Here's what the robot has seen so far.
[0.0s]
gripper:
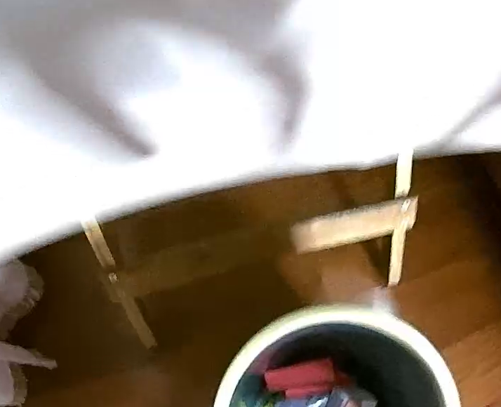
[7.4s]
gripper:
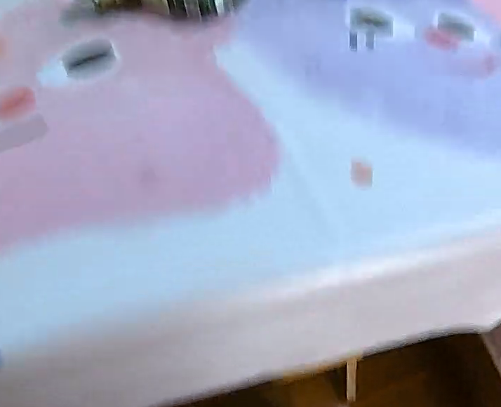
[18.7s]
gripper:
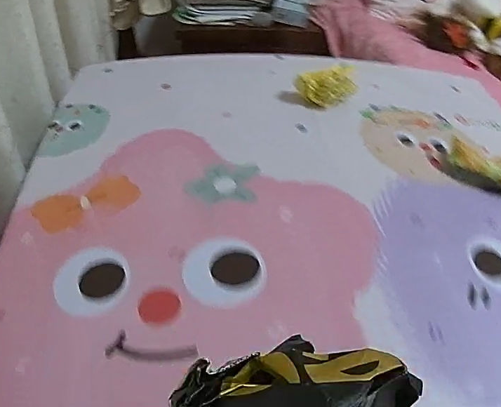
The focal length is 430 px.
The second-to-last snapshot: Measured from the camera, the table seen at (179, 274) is 0.194 metres away.
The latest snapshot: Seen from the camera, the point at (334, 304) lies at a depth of 0.328 metres.
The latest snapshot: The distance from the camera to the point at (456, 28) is 1.117 metres.
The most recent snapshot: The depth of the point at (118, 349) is 0.292 metres.
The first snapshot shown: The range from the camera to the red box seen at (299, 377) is 0.505 metres.
